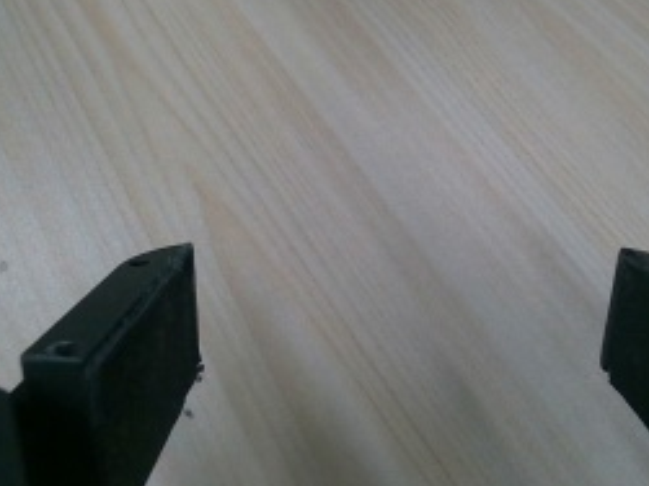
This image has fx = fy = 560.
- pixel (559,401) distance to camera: 13 centimetres
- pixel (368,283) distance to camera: 14 centimetres
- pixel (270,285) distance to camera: 14 centimetres
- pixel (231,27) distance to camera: 17 centimetres
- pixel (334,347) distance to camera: 14 centimetres
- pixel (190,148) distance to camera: 16 centimetres
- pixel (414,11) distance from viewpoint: 18 centimetres
